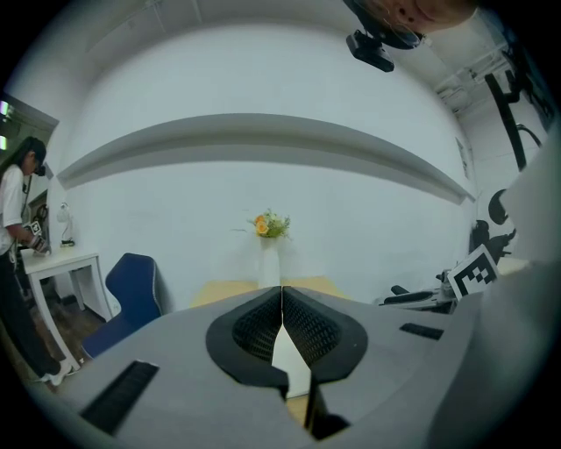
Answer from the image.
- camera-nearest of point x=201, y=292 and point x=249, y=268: point x=201, y=292
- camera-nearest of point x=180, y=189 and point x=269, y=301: point x=269, y=301
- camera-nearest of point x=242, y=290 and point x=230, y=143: point x=242, y=290
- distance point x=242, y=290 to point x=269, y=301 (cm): 52.0
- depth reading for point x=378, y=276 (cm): 72.5
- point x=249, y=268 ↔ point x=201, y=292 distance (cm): 24.7
